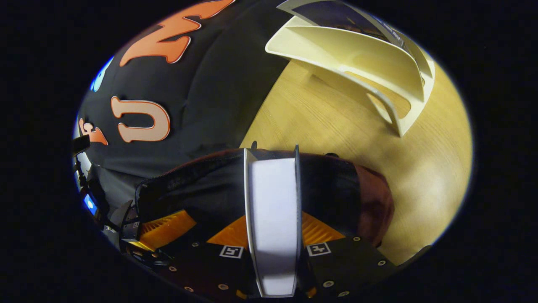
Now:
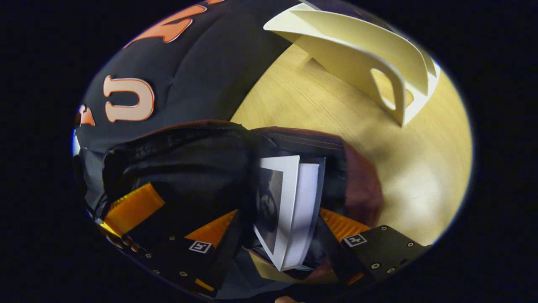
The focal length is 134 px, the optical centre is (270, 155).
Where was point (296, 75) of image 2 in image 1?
[302, 91]
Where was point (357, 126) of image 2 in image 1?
[360, 139]
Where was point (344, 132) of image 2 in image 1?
[350, 146]
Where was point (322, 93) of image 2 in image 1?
[328, 109]
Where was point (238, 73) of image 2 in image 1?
[247, 91]
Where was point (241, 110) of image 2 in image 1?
[255, 127]
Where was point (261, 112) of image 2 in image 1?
[274, 129]
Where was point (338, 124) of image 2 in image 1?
[344, 138]
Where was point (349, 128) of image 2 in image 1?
[354, 142]
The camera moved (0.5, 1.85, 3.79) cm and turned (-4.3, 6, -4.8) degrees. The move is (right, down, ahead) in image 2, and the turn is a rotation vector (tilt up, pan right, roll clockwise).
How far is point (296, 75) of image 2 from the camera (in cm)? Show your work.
Match in image 1: (302, 91)
Lens distortion: too large to triangulate
Estimated depth ≈ 31.1 cm
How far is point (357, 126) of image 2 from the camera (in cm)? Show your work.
Match in image 1: (360, 139)
Lens distortion: too large to triangulate
Estimated depth ≈ 18.3 cm
